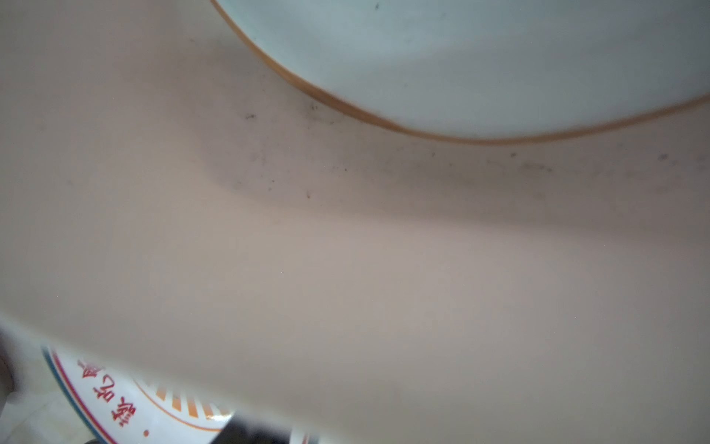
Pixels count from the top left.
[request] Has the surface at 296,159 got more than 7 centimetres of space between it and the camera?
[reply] Yes
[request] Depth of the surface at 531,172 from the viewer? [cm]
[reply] 9.8 centimetres
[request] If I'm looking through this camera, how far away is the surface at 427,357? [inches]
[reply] 3.6 inches
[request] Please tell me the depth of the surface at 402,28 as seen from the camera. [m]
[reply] 0.084 metres
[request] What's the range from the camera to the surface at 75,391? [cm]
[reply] 14.7 centimetres
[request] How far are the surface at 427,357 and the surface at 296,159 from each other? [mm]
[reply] 90 millimetres
